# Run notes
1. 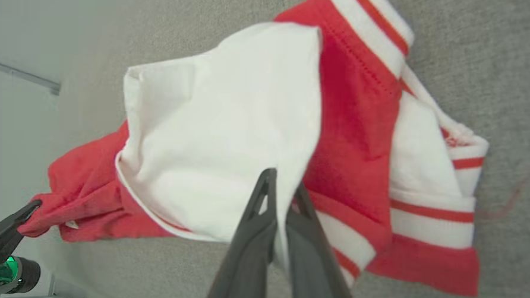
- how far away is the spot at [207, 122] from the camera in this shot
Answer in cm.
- approximately 14.0 centimetres
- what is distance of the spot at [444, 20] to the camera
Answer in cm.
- approximately 9.9 centimetres
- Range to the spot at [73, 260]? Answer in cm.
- approximately 38.5 centimetres
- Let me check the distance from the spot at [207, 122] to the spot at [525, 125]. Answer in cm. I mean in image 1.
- approximately 11.8 centimetres
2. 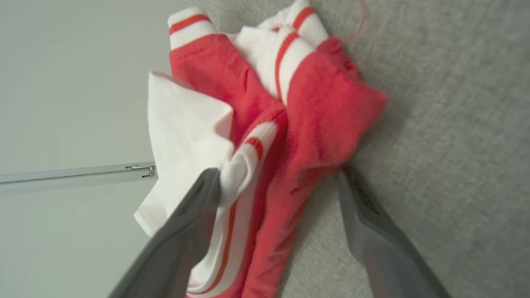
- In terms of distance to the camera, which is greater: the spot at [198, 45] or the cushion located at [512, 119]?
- the spot at [198, 45]
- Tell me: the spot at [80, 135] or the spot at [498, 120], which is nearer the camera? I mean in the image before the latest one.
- the spot at [498, 120]
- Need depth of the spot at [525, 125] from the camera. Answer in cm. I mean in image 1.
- approximately 8.4 centimetres
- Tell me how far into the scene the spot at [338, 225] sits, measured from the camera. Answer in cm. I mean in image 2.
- approximately 10.5 centimetres
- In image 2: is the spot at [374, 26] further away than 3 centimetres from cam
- yes
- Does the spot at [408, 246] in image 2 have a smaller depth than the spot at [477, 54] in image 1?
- yes
